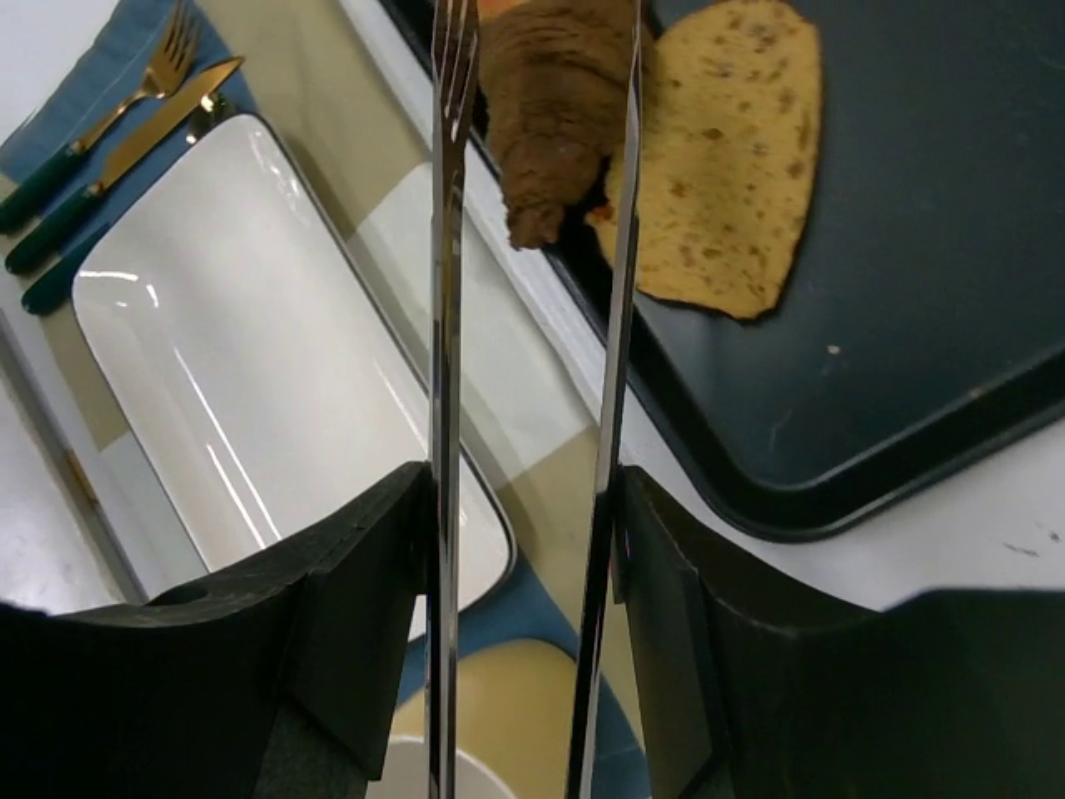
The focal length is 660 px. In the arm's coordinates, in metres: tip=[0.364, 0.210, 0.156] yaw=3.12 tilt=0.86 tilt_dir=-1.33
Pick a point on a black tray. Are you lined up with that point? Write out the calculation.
Black tray: pixel (907, 357)
Going straight down, the gripper lands at: (626, 425)
Error right in the picture ≈ 0.107 m
Error up in the picture ≈ 0.029 m
Picture right, in the arm's axes = (cos(yaw), sin(yaw)) = (cos(3.12), sin(3.12)) = (-1.000, 0.022)
Picture up, in the arm's axes = (-sin(yaw), cos(yaw)) = (-0.022, -1.000)
Move = error right · picture right + error up · picture up = 0.107 · (-1.000, 0.022) + 0.029 · (-0.022, -1.000) = (-0.108, -0.027) m
Target = tip + move = (0.364, 0.210) + (-0.108, -0.027) = (0.256, 0.183) m
Length of the move = √((-0.108)² + (-0.027)²) = 0.111 m
Lined up (within 0.02 m)? 0.111 ≥ 0.02, so no
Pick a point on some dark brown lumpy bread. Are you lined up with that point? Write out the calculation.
Dark brown lumpy bread: pixel (556, 57)
Going straight down, the gripper lands at: (626, 425)
Error right in the picture ≈ -0.013 m
Error up in the picture ≈ 0.127 m
Picture right, in the arm's axes = (cos(yaw), sin(yaw)) = (cos(3.12), sin(3.12)) = (-1.000, 0.022)
Picture up, in the arm's axes = (-sin(yaw), cos(yaw)) = (-0.022, -1.000)
Move = error right · picture right + error up · picture up = -0.013 · (-1.000, 0.022) + 0.127 · (-0.022, -1.000) = (0.010, -0.127) m
Target = tip + move = (0.364, 0.210) + (0.010, -0.127) = (0.374, 0.083) m
Length of the move = √(0.010² + (-0.127)²) = 0.127 m
Lined up (within 0.02 m)? 0.127 ≥ 0.02, so no
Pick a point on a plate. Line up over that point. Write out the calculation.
Plate: pixel (272, 398)
Going straight down, the gripper lands at: (626, 425)
Error right in the picture ≈ -0.168 m
Error up in the picture ≈ 0.008 m
Picture right, in the arm's axes = (cos(yaw), sin(yaw)) = (cos(3.12), sin(3.12)) = (-1.000, 0.022)
Picture up, in the arm's axes = (-sin(yaw), cos(yaw)) = (-0.022, -1.000)
Move = error right · picture right + error up · picture up = -0.168 · (-1.000, 0.022) + 0.008 · (-0.022, -1.000) = (0.168, -0.012) m
Target = tip + move = (0.364, 0.210) + (0.168, -0.012) = (0.532, 0.198) m
Length of the move = √(0.168² + (-0.012)²) = 0.168 m
Lined up to begin with (within 0.02 m)? 0.168 ≥ 0.02, so no
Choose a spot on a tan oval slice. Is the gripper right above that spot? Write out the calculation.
Tan oval slice: pixel (734, 90)
Going straight down, the gripper lands at: (626, 425)
Error right in the picture ≈ 0.043 m
Error up in the picture ≈ 0.125 m
Picture right, in the arm's axes = (cos(yaw), sin(yaw)) = (cos(3.12), sin(3.12)) = (-1.000, 0.022)
Picture up, in the arm's axes = (-sin(yaw), cos(yaw)) = (-0.022, -1.000)
Move = error right · picture right + error up · picture up = 0.043 · (-1.000, 0.022) + 0.125 · (-0.022, -1.000) = (-0.046, -0.124) m
Target = tip + move = (0.364, 0.210) + (-0.046, -0.124) = (0.318, 0.086) m
Length of the move = √((-0.046)² + (-0.124)²) = 0.132 m
Lined up (within 0.02 m)? 0.132 ≥ 0.02, so no
